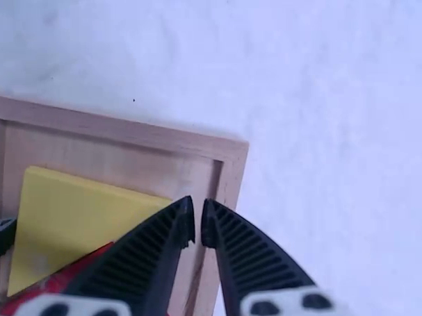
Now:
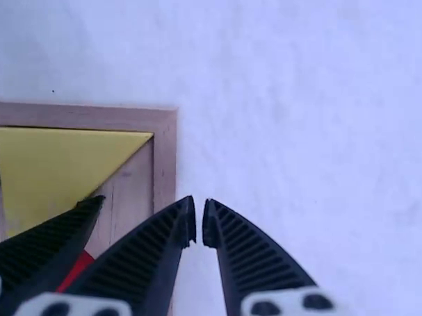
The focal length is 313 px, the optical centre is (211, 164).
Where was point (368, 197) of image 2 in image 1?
[413, 240]
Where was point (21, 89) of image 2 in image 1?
[102, 93]
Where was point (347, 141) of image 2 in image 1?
[402, 184]
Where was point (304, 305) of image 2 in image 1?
on the gripper
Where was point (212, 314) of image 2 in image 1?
out of view
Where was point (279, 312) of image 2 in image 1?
on the gripper
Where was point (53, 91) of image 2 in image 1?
[133, 100]
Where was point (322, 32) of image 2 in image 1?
[397, 80]
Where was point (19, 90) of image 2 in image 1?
[100, 94]
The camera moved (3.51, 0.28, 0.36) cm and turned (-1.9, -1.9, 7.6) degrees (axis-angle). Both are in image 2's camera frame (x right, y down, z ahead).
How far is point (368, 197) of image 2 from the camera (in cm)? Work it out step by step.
Same point in image 1: (413, 240)
Lens distortion: small
With the camera's turn undone = (413, 240) rotated by (1.9, 1.9, -7.6) degrees = (435, 202)
Shift in x = 435 - 368 = 67 px
Pixels from centre = 435 - 211 = 224 px
Depth = (focal length * move right - pixels from centre * move ahead) / shift = (313 * 3.51 - 224 * 0.36) / 67 = (1098.63 - 80.64) / 67 = 1017.99 / 67 = 15.2 cm
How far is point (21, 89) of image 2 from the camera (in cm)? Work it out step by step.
Same point in image 1: (102, 93)
Lens distortion: small
With the camera's turn undone = (102, 93) rotated by (1.9, 1.9, -7.6) degrees = (104, 97)
Shift in x = 104 - 21 = 83 px
Pixels from centre = 104 - 211 = -107 px
Depth = (focal length * move right - pixels from centre * move ahead) / shift = (313 * 3.51 - (-107) * 0.36) / 83 = (1098.63 - (-38.52)) / 83 = 1137.15 / 83 = 13.7 cm
